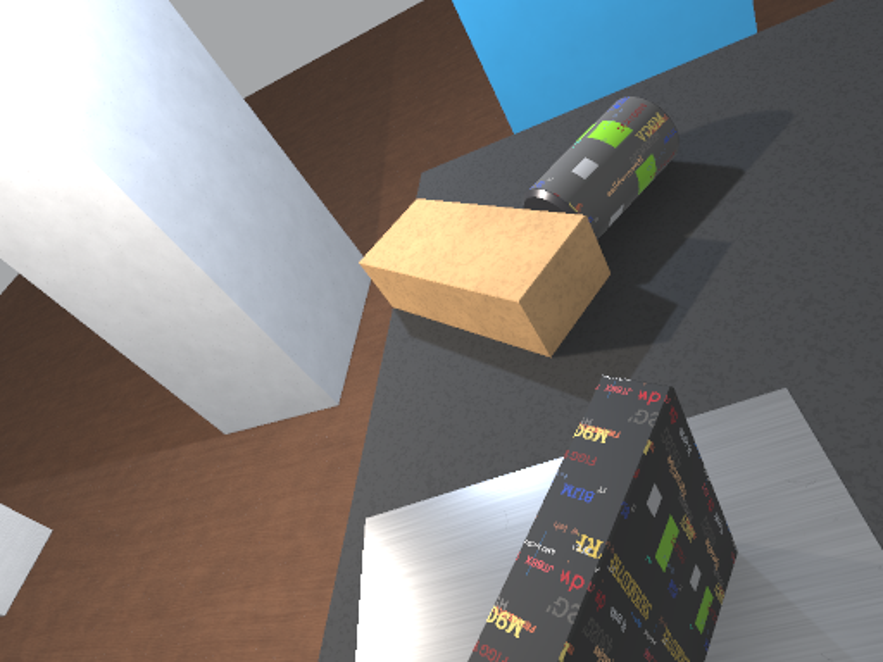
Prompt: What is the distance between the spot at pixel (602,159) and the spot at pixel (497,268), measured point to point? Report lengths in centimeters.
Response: 12.0

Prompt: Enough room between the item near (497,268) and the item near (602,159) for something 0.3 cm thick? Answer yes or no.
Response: Yes.

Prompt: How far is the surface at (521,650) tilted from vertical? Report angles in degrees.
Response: 90

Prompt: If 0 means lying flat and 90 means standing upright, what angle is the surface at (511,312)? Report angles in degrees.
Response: 90

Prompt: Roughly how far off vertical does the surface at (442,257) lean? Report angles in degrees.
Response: 90

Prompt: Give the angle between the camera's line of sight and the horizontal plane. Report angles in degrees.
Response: 38

